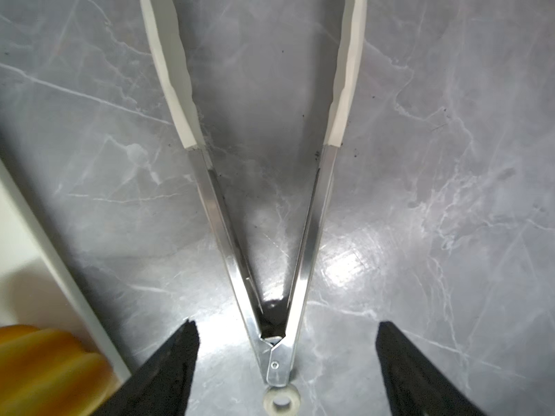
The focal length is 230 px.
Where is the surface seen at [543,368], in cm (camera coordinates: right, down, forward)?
(20.0, 11.4, 17.0)

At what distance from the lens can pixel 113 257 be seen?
148 mm

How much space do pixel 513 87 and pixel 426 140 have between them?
6.3cm

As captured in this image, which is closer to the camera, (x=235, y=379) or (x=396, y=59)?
(x=396, y=59)

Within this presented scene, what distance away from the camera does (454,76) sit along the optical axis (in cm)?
13.6

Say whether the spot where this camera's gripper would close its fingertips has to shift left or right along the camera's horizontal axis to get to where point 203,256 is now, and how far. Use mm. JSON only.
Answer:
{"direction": "left", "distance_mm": 49}

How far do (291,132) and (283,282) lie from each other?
0.090m

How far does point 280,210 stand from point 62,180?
0.128 m

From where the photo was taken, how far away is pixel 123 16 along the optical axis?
0.416ft

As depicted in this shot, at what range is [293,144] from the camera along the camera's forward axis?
0.140 meters

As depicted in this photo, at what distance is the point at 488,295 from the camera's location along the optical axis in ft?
0.524

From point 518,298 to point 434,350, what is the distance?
0.227 ft

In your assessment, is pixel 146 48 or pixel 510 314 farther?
pixel 510 314

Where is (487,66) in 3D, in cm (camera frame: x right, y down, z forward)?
(12.9, -8.1, 13.5)

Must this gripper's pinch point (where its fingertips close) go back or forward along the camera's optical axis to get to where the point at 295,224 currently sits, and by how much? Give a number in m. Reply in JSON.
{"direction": "forward", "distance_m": 0.052}

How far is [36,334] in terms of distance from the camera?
0.425 ft

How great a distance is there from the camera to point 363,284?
15.6 centimetres

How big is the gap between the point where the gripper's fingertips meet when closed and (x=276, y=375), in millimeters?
69

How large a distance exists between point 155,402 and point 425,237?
6.29 inches

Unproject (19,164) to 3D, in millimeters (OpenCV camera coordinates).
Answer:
(-146, -23, 138)

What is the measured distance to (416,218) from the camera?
0.490ft

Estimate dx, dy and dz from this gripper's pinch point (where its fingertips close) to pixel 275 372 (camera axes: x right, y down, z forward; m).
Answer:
(-0.004, 0.046, 0.049)

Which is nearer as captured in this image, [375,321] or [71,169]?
[71,169]

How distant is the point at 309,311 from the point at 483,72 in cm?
17.9

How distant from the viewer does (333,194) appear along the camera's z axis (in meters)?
0.145
